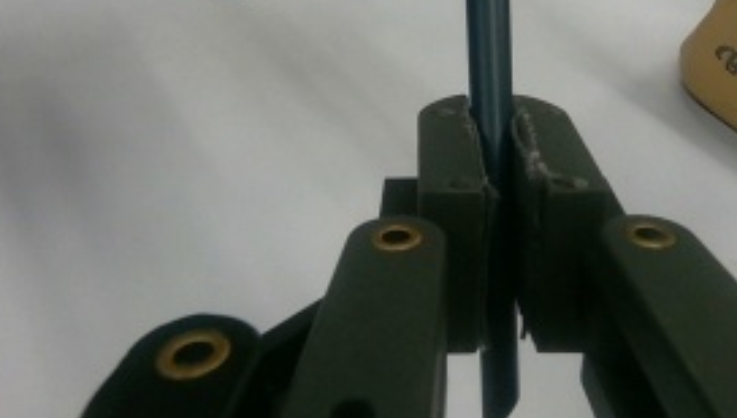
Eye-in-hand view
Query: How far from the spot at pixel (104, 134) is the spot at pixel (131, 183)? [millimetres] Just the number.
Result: 37
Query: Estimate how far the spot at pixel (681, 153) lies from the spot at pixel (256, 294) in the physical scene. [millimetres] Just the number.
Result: 174
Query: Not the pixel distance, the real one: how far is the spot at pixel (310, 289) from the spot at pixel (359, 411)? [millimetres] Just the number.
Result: 162
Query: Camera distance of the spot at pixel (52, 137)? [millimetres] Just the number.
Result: 278
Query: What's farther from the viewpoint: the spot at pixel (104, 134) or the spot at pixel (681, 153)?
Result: spot at pixel (104, 134)
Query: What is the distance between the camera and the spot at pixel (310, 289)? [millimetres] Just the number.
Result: 212
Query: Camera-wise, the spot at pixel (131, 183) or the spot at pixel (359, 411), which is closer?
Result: spot at pixel (359, 411)
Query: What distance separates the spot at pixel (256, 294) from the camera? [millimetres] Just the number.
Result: 214
